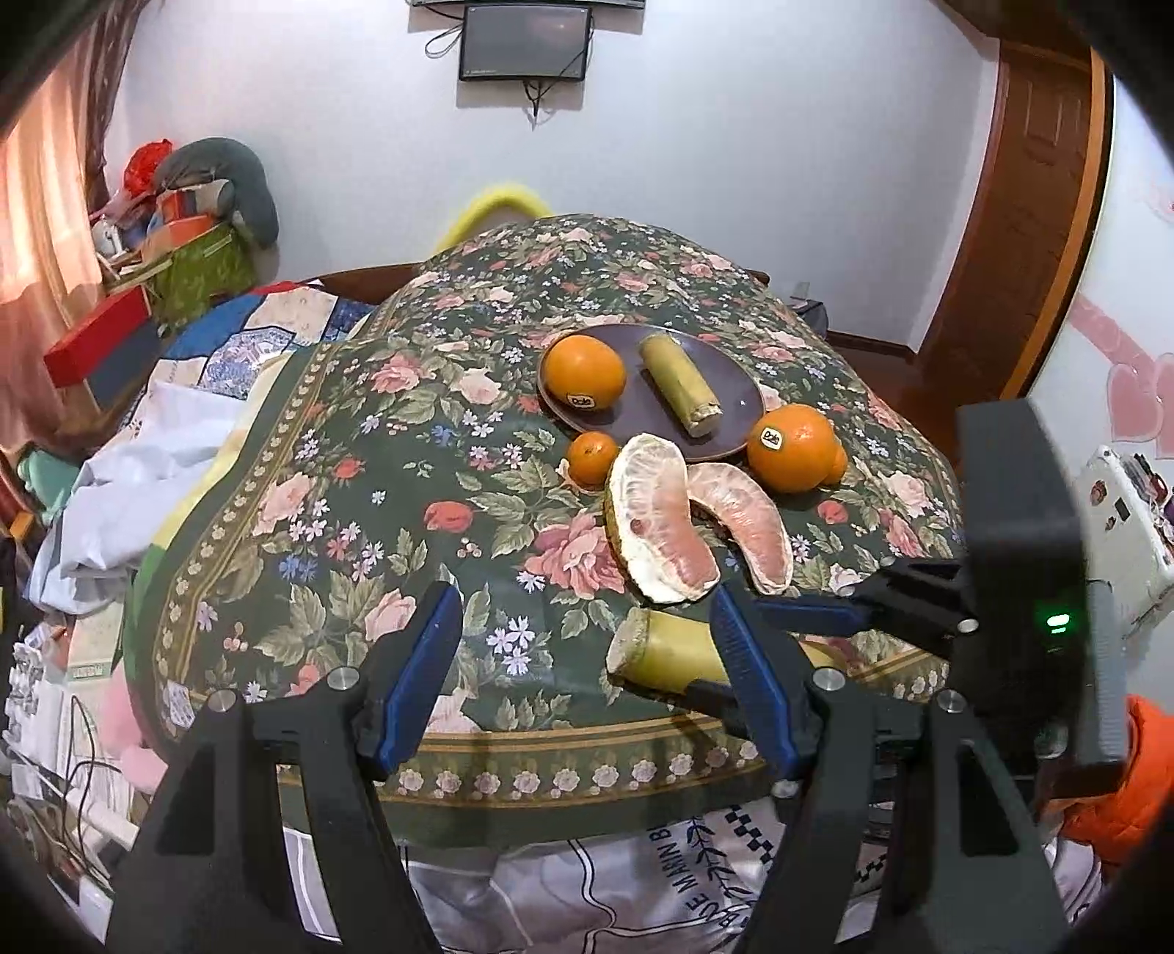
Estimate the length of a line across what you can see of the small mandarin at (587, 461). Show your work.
Physical span ≈ 3.7 cm
Endpoints: (577, 485), (600, 433)
Span in the image = sqrt((600 - 577)^2 + (485 - 433)^2) = 57 px
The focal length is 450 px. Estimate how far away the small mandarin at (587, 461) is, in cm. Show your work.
Distance from the camera = focal length * physical span / span in the image = 450 * 3.7 / 57 = 29.2 cm
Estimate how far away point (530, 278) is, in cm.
60.2
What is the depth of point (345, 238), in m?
1.306
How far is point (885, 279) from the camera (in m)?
1.695
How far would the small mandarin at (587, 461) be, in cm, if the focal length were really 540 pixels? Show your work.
Distance from the camera = focal length * physical span / span in the image = 540 * 3.7 / 57 = 35.1 cm
